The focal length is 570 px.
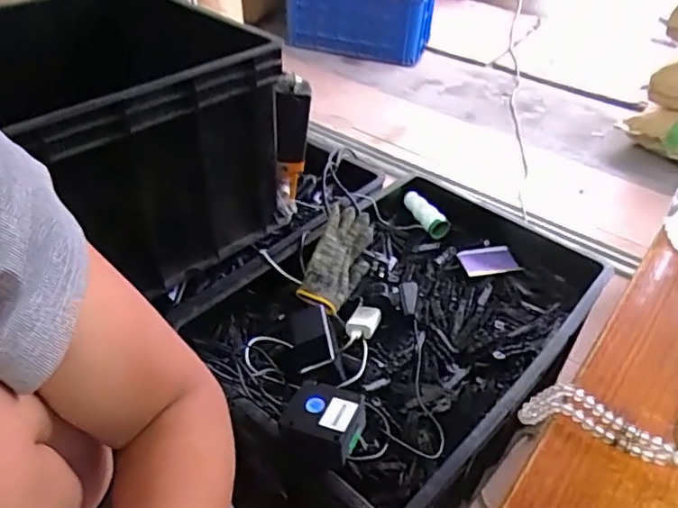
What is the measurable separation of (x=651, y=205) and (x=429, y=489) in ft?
4.324

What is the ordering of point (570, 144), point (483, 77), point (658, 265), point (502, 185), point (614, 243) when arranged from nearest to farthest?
1. point (658, 265)
2. point (614, 243)
3. point (502, 185)
4. point (570, 144)
5. point (483, 77)

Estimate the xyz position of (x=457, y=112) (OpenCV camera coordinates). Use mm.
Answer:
(431, -516, 2063)

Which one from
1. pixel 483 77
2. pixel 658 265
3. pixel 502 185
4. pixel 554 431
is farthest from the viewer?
pixel 483 77

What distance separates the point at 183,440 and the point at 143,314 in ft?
0.229

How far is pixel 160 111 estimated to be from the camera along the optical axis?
684mm

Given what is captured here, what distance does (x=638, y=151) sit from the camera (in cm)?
182.7

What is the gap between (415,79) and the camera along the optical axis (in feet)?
7.507

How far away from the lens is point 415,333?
2.816 feet

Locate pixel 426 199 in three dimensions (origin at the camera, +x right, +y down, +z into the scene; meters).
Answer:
(0.166, -0.103, 1.074)

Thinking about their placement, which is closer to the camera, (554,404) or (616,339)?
(554,404)

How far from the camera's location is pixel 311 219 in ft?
3.514

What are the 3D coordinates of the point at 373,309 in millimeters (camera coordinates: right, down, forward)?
(54, 86, 881)

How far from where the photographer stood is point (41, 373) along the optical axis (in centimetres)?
21.8

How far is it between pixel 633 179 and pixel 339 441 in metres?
1.484

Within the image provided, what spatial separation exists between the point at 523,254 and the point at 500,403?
358 millimetres

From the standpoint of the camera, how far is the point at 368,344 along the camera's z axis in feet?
2.751

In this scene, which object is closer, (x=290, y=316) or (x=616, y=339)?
(x=616, y=339)

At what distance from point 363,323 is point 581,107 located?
1620mm

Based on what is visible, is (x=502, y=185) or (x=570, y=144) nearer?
(x=502, y=185)

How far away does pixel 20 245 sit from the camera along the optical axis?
0.202 metres

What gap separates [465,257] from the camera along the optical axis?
100.1 centimetres

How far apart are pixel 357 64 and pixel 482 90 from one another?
1.850ft
